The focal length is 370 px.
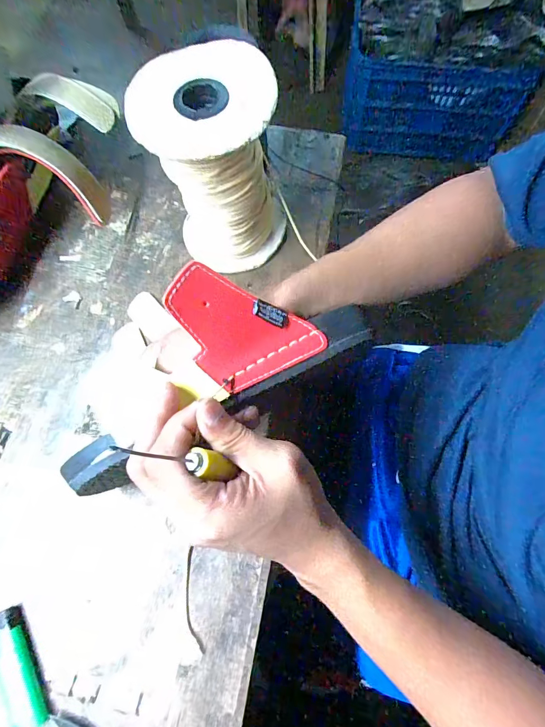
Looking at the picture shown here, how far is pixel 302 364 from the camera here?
25.3cm

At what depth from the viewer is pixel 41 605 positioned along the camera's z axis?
285mm

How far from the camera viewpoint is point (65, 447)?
1.040 ft

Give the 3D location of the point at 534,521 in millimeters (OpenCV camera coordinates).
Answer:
(215, 130, 307)

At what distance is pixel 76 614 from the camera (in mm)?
284

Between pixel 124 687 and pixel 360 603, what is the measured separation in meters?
0.18

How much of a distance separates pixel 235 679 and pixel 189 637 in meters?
0.04

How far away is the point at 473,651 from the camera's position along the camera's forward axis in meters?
0.25

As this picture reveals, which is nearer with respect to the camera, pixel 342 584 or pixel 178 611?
pixel 342 584

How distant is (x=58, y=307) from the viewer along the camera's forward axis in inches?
14.28

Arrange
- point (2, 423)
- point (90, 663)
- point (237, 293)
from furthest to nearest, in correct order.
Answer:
point (2, 423) > point (90, 663) > point (237, 293)

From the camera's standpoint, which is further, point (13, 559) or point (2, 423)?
point (2, 423)

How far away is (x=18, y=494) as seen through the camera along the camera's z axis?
31.3cm

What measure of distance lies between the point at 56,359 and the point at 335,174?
0.33m

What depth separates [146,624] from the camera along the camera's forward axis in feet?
0.92

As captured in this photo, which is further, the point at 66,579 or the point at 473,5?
the point at 66,579

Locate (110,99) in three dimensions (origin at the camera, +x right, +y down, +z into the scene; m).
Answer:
(-0.145, -0.236, 0.333)

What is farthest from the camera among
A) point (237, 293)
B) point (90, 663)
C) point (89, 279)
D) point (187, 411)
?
point (89, 279)

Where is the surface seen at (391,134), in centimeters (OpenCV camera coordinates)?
(10.6, -20.5, 33.4)

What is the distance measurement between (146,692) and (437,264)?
15.57 inches

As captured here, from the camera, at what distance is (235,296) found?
0.761ft

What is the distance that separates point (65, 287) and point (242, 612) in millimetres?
330

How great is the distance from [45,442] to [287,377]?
0.743 feet
